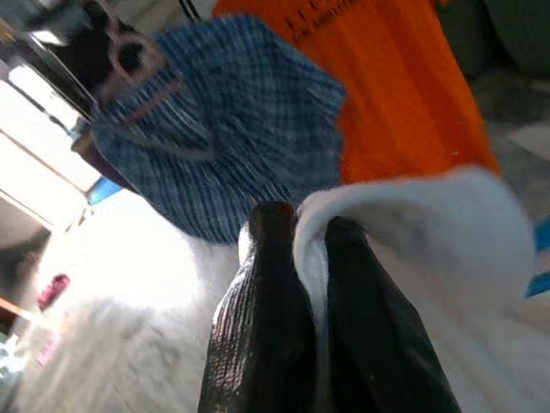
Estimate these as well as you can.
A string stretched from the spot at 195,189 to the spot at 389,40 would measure 0.468 metres.
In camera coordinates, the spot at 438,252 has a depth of 0.091 metres.
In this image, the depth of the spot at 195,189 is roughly 0.740 metres.
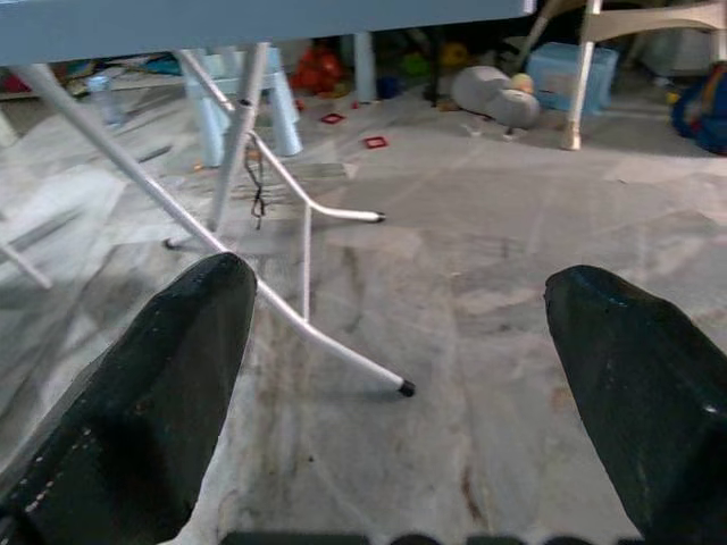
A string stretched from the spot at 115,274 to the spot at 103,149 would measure 0.689 metres.
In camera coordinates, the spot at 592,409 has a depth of 0.084 metres.
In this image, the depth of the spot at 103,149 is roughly 0.601 metres.
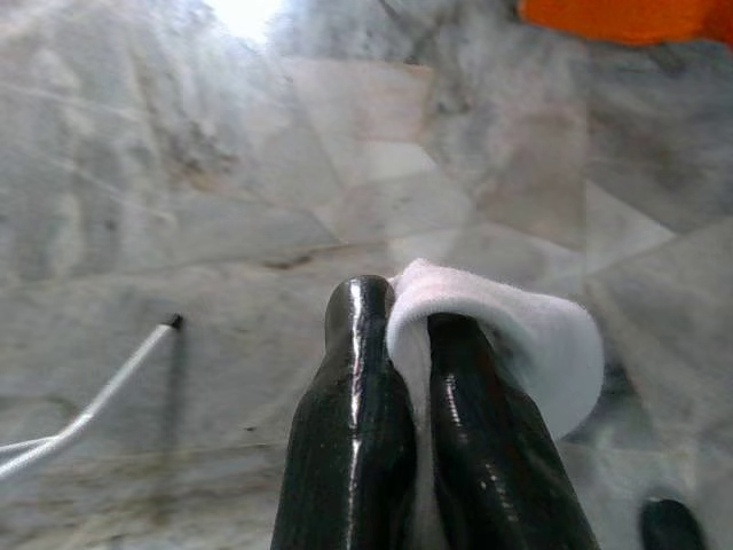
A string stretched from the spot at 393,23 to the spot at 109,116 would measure 0.635 metres.
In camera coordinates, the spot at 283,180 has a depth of 0.856 metres.
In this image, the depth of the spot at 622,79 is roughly 0.887 metres.
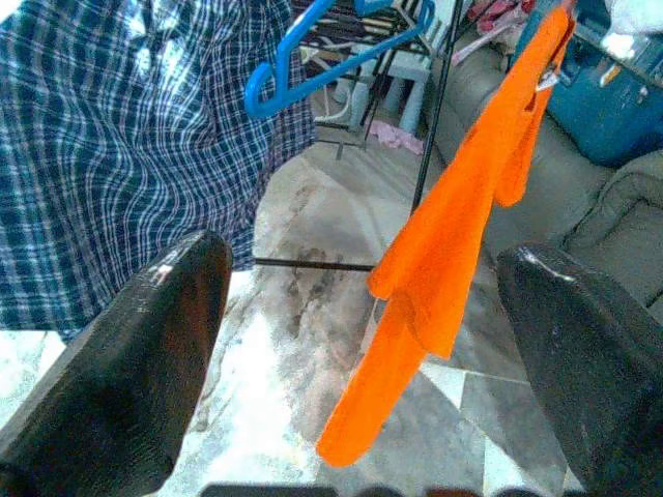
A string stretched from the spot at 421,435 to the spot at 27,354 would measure 0.758 metres.
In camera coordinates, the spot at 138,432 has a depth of 0.063 metres.
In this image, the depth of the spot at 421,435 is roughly 0.814 metres.
